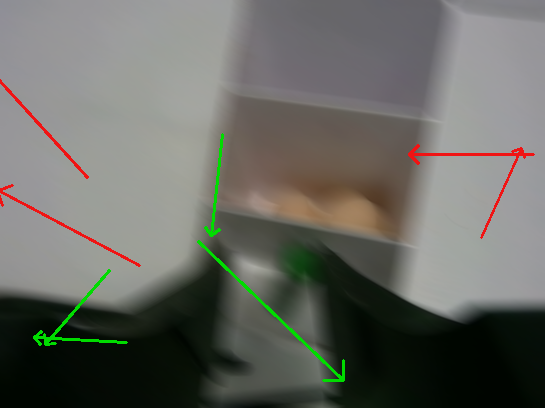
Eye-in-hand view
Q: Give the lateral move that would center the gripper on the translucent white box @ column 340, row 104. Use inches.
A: Right by 1.2 inches
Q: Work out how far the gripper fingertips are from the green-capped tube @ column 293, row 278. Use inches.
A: 1.1 inches
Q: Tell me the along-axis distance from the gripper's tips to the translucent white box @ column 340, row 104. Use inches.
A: 2.0 inches
